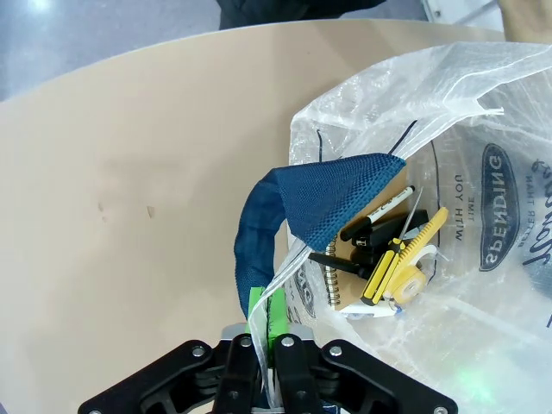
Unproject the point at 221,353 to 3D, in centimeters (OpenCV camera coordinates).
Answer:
(-2.2, 4.7, 10.4)

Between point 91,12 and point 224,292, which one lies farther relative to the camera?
point 91,12

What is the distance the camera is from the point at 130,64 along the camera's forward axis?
306 mm

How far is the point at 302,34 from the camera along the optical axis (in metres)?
0.341

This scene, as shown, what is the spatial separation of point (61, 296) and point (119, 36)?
46.73 inches

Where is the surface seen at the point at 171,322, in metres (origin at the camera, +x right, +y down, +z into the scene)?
(-0.133, 0.118, 0.344)

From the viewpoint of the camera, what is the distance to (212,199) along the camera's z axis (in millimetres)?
345

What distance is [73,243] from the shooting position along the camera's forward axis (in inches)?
12.18

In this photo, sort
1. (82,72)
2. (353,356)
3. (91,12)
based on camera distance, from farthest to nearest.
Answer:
(91,12), (82,72), (353,356)

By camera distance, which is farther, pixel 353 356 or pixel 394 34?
pixel 394 34

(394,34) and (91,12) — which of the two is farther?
(91,12)

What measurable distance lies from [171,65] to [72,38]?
3.848ft

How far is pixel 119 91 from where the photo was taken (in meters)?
0.308

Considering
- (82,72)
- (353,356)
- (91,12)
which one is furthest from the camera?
(91,12)

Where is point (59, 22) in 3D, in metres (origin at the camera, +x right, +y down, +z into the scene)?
(-1.000, -0.902, 0.923)

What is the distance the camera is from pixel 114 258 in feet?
1.060

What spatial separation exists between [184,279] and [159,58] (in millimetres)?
265

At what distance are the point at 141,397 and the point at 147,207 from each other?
0.937 feet

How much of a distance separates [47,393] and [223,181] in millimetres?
391

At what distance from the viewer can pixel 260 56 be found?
1.110 feet

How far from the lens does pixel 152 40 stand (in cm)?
104.6

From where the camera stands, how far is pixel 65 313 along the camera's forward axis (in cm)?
31.0
